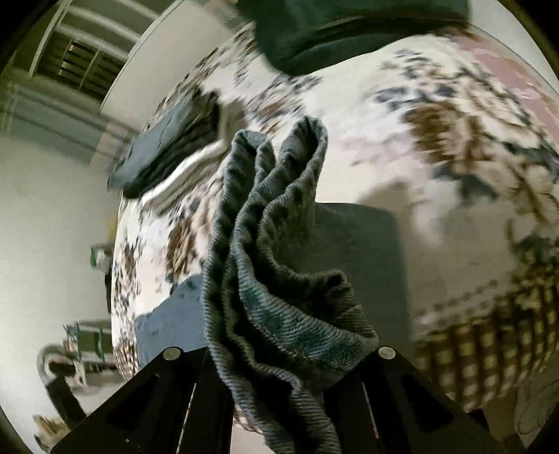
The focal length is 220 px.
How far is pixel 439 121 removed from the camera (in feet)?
0.530

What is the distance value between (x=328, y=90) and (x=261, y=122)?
0.126m

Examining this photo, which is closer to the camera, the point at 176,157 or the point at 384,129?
the point at 384,129

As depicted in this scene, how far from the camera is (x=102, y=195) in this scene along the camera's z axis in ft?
5.591

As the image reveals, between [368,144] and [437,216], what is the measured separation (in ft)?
0.360

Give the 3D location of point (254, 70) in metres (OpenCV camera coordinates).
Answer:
(-0.056, -0.402, 0.402)

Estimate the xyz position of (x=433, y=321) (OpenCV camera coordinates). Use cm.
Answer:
(13.4, 7.3, 13.7)

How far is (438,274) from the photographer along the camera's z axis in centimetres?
14.4

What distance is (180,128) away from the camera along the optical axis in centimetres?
37.8

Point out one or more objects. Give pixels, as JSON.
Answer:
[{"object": "pants", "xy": [273, 265]}]

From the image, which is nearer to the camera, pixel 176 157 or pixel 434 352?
pixel 434 352

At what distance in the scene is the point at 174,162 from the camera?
0.447 meters

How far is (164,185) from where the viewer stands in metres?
0.467

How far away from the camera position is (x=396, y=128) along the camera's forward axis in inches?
7.52

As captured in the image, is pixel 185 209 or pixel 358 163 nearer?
pixel 358 163

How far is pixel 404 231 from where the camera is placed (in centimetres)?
17.1

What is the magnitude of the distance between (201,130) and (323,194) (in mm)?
335

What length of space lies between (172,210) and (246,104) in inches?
10.67
